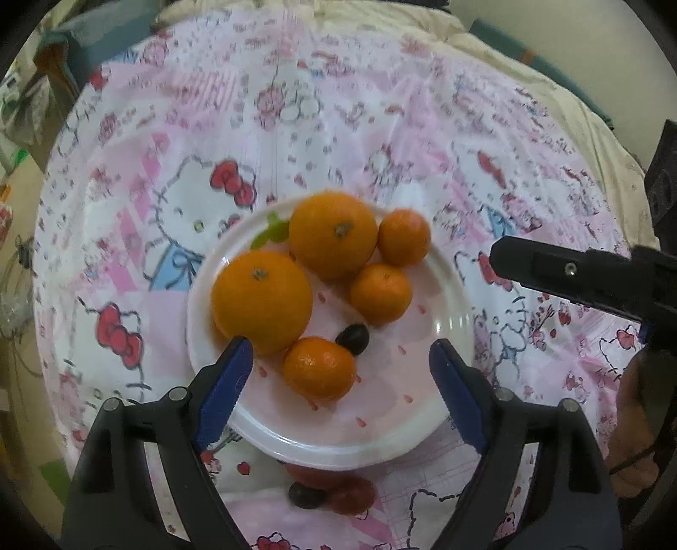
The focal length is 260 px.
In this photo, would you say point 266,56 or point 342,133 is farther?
point 266,56

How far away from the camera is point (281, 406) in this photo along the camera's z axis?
148mm

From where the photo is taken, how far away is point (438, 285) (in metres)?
0.198

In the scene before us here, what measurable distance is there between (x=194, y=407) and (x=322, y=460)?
0.303 feet

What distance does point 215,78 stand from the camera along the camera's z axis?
25.6 cm

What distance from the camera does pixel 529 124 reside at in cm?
42.4

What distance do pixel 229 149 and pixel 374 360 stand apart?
0.230m

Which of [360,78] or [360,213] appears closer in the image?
[360,213]

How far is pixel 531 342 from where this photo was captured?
0.682 ft

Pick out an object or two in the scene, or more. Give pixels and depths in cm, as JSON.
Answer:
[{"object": "white round plastic plate", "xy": [448, 270], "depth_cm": 19.7}, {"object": "pink cartoon-print cloth", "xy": [177, 126], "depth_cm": 21.0}, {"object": "small dark oval fruit", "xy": [352, 338], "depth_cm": 16.6}]

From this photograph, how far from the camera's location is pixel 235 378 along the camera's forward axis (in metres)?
0.090

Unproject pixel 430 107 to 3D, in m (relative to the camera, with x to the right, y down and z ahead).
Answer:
(0.140, -0.254, 0.327)

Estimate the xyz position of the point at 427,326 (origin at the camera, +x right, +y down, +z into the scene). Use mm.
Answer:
(68, 43, 193)

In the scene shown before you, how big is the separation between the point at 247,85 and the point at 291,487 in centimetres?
42.9

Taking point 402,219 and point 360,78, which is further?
point 360,78

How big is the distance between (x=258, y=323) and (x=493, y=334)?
0.621 ft

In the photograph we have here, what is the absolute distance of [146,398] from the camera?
12.1 cm

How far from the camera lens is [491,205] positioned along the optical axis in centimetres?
26.0
